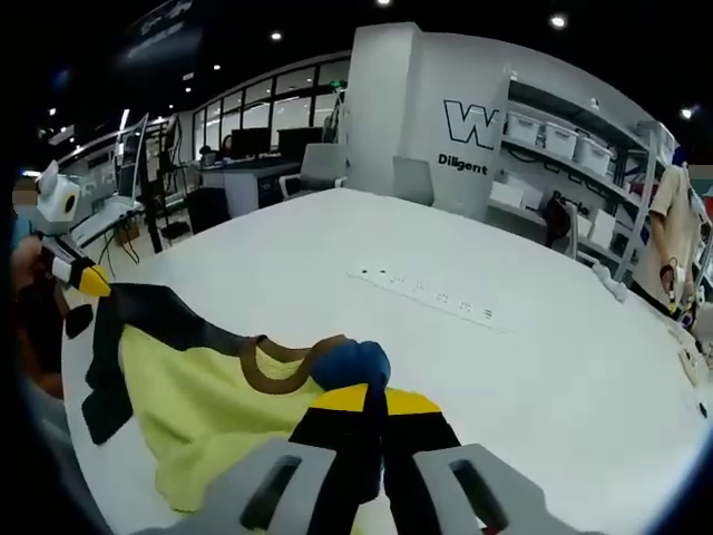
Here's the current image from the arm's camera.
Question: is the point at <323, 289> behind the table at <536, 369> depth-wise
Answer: yes

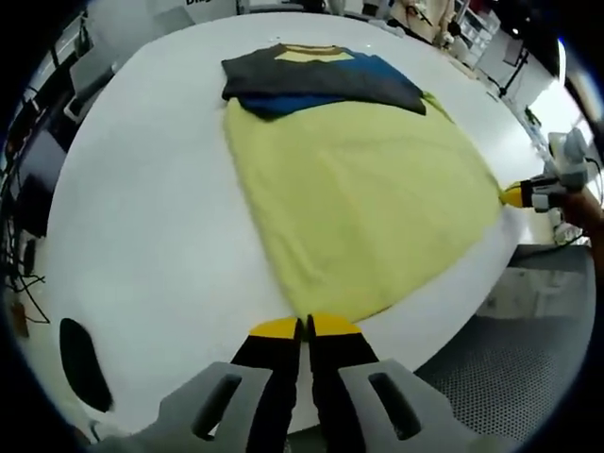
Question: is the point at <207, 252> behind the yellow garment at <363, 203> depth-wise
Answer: no

